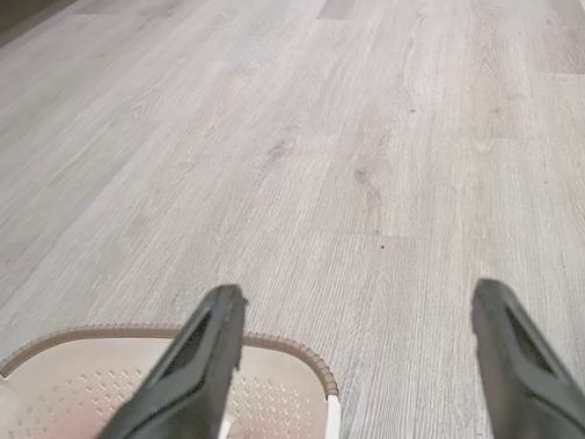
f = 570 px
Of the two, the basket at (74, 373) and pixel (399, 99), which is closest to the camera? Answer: That would be the basket at (74, 373).
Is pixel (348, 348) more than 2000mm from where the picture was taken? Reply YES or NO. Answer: NO
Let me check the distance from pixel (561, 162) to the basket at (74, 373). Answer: 81.3cm
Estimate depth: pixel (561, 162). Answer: Somewhere near 95.7cm.
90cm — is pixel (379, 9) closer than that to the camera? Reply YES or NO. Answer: NO
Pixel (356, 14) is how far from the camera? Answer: The depth is 165.8cm.
